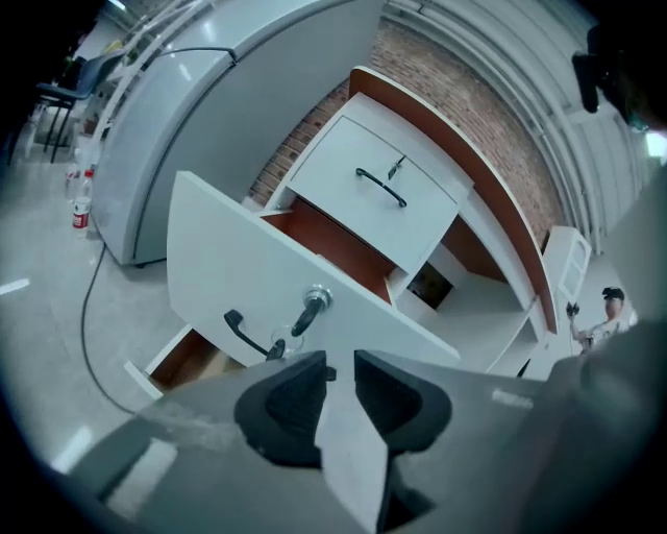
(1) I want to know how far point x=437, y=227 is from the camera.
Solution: 11.2 inches.
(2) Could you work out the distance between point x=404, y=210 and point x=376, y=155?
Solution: 4.6 inches.
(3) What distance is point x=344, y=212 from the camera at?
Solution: 11.0 inches.
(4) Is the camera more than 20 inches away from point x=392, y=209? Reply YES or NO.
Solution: NO.
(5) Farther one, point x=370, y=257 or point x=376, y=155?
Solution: Point x=370, y=257.
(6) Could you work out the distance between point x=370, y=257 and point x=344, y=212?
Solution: 5.8 inches.
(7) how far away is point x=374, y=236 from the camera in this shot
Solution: 11.3 inches.
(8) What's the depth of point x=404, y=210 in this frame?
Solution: 10.9 inches.
